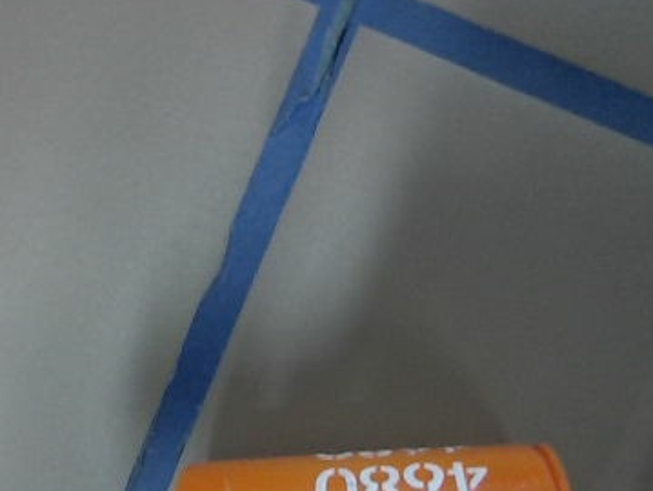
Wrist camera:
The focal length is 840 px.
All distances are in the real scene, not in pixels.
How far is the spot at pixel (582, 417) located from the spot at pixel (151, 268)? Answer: ~0.108 m.
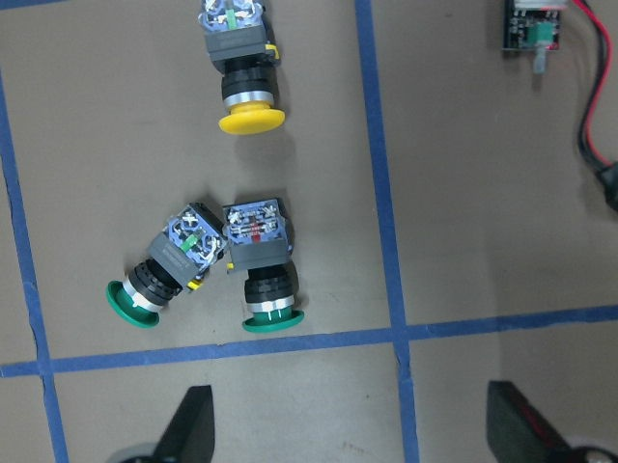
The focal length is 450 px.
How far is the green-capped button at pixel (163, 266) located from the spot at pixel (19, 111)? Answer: ~0.144 m.
